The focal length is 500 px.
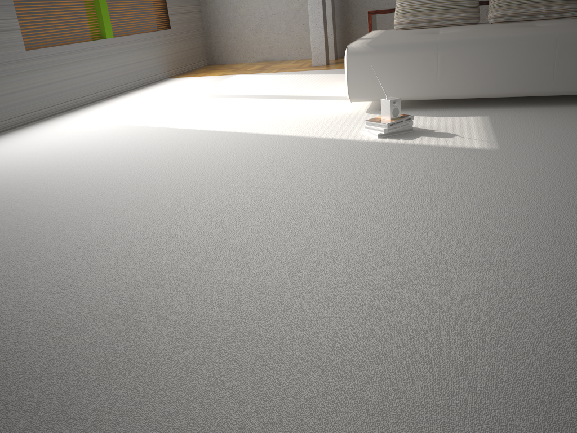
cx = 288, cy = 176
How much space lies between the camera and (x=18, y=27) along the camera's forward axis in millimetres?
4673

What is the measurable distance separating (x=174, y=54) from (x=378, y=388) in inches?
272

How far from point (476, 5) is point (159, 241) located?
394cm

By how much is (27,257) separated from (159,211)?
1.92ft

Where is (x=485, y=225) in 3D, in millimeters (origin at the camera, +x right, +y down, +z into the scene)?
(753, 188, 1905)

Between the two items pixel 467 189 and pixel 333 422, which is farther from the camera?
pixel 467 189

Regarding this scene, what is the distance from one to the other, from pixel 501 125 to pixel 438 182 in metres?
1.13

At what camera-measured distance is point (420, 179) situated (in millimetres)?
2433

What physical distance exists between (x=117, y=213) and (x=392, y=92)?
2.30 meters

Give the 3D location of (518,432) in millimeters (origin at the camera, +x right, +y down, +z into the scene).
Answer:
(472, 523, 1021)

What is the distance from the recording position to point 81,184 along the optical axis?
2.85 meters

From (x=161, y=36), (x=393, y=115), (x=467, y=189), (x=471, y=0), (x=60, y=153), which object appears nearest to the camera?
(x=467, y=189)

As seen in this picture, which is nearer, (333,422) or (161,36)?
(333,422)

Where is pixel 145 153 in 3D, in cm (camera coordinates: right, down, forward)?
(-97, -16, 337)

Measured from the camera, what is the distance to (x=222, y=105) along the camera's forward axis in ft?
15.8

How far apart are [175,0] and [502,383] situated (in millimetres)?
7287

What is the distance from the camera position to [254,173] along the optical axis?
275 cm

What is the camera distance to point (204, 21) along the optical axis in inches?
324

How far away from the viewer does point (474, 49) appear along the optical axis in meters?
3.53

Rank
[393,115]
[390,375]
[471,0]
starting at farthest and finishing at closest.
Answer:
[471,0]
[393,115]
[390,375]

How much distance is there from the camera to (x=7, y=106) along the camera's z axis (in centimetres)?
456

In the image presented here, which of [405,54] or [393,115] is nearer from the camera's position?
[393,115]

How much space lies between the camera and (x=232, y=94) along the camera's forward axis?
535 centimetres
